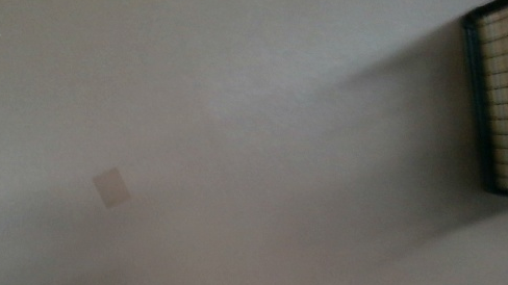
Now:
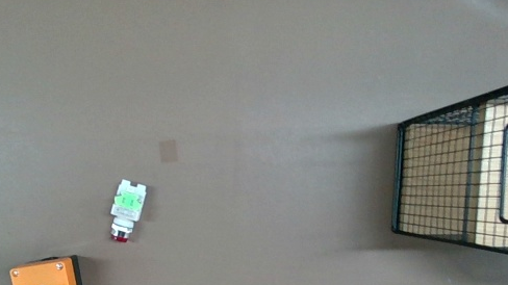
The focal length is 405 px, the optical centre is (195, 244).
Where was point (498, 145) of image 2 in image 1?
out of view
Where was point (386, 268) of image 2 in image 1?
[488, 246]
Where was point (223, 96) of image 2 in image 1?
[165, 71]
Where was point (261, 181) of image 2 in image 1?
[268, 184]
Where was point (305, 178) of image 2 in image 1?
[334, 156]
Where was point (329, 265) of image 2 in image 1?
[403, 270]
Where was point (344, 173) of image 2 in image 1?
[391, 128]
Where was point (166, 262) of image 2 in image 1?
out of view
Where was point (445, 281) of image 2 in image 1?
out of view
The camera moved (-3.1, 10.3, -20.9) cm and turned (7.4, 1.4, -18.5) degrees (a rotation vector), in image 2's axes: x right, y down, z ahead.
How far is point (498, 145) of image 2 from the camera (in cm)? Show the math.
Same point in image 1: out of view, so can't triangulate
Depth by eye ≈ 41.5 cm
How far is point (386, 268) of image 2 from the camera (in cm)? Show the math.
Same point in image 1: (488, 246)
Lens distortion: small
Without the rotation = (488, 246) rotated by (-7.4, -1.4, 18.5) degrees = (456, 390)
Disparity in y = 390 − 268 = 122 px
Pixels from centre = 390 − 244 = 146 px
Depth = (focal length × move down − pixels from centre × move ahead) / disparity = (405 × 10.3 − 146 × (-20.9)) / 122 = (4171.5 − (-3051.4)) / 122 = 7222.9 / 122 = 59.2 cm
